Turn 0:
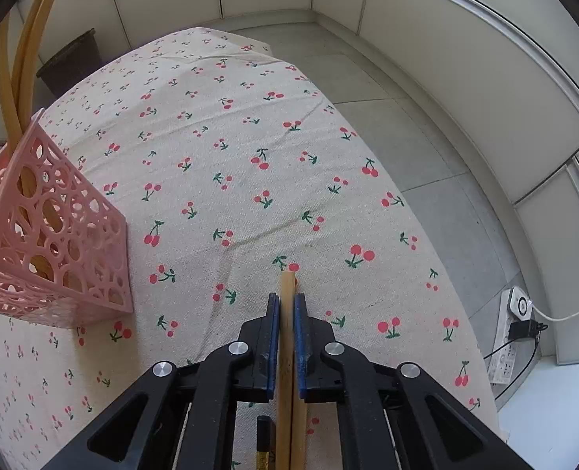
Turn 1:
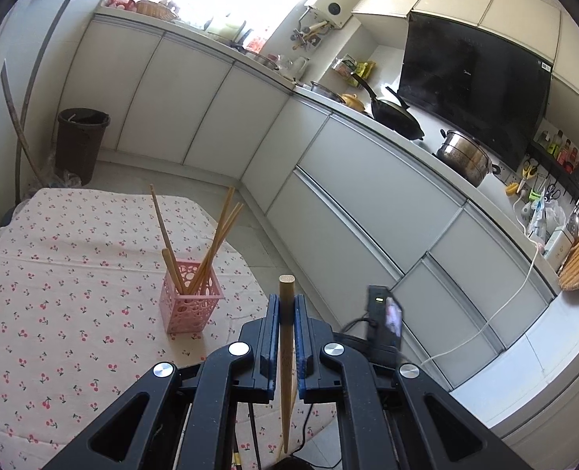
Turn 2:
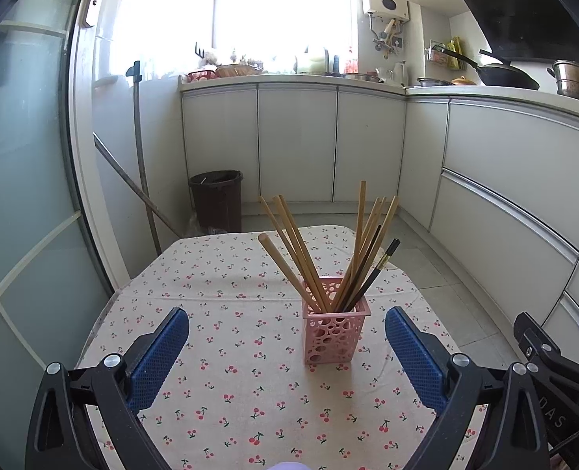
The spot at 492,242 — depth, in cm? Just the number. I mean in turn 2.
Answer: 62.0
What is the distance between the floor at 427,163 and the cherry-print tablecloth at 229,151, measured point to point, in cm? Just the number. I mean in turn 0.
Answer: 51.7
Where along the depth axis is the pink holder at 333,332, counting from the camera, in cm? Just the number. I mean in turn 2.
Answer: 26.8
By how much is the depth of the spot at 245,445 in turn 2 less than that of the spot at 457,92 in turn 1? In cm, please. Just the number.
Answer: 76.5
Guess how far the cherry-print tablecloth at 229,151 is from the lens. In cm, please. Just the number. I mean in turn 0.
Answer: 16.2
